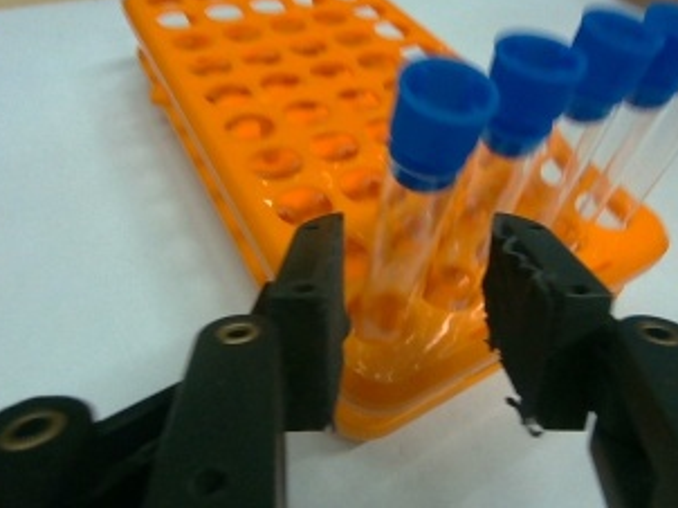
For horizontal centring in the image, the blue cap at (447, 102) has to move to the left.
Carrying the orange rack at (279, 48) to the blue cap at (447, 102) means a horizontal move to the right in the frame.
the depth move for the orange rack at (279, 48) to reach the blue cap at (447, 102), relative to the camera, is closer
